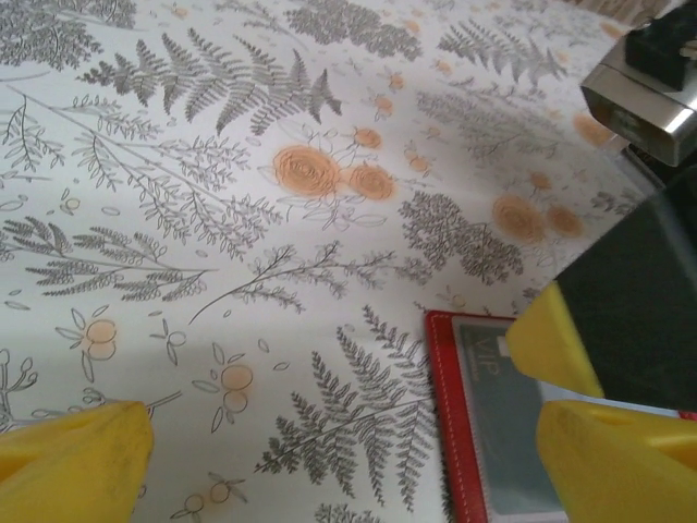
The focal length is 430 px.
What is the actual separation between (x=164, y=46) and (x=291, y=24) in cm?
10.4

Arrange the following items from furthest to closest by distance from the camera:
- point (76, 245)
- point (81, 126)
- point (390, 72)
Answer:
point (390, 72), point (81, 126), point (76, 245)

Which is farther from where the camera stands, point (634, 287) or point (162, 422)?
point (162, 422)

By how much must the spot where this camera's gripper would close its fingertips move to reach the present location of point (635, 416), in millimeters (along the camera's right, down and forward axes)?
(53, -5, -13)

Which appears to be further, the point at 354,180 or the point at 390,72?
the point at 390,72

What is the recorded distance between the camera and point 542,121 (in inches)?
14.62

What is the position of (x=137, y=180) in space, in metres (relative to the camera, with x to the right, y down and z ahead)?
(-0.110, -0.042, 0.215)

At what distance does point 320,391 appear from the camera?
0.188m

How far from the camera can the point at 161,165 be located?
0.225m

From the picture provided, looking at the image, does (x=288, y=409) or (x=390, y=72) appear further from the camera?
(x=390, y=72)

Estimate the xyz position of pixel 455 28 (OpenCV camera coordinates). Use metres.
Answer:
(0.102, -0.230, 0.415)

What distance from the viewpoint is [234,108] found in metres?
0.264

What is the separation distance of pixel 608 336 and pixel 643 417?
0.134 feet

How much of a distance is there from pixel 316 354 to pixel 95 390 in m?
0.089

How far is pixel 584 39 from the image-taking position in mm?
502

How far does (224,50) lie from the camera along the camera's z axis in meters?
0.290

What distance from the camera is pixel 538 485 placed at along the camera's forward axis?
0.189 m

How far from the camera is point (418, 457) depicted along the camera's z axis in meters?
0.185

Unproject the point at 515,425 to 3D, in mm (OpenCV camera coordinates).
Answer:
(78, 77, 200)

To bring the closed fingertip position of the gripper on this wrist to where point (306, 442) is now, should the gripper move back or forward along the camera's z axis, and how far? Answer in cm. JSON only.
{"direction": "forward", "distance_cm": 8.1}

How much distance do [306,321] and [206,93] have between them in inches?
6.37

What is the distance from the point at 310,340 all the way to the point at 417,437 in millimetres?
65

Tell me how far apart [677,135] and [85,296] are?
0.235 meters

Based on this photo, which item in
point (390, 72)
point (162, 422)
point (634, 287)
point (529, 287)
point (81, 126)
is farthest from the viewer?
point (390, 72)

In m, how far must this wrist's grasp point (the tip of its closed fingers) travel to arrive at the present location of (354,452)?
0.096

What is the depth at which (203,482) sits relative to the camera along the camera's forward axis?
15.6 cm

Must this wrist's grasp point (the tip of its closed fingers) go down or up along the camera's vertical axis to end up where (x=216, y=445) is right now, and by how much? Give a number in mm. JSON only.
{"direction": "down", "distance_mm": 37}
